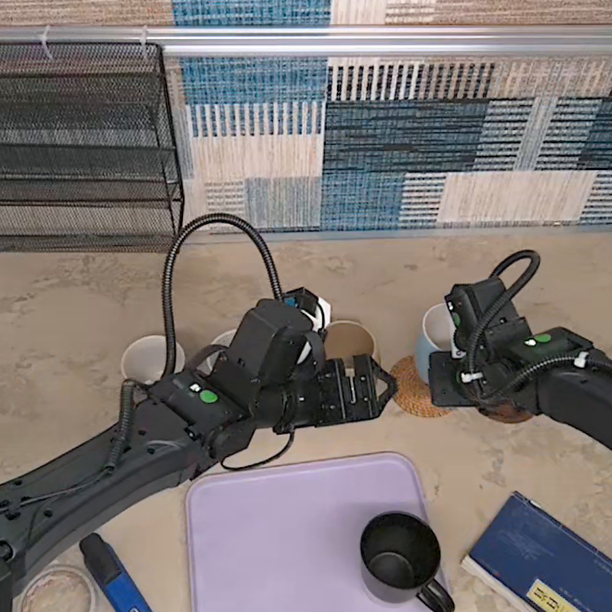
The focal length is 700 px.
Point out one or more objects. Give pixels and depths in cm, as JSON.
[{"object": "clear tape roll", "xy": [58, 602], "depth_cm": 85.0}, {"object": "blue hardcover book", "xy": [536, 565], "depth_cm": 85.9}]
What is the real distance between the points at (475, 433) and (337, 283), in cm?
33.1
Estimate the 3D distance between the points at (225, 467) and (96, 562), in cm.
28.0
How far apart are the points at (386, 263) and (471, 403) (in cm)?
40.8
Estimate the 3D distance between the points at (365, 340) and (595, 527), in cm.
37.6
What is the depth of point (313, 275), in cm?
118.3
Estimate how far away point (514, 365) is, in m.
0.666
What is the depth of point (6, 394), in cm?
103.5
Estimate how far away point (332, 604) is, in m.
0.844
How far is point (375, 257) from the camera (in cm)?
119.8
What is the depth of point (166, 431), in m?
0.559
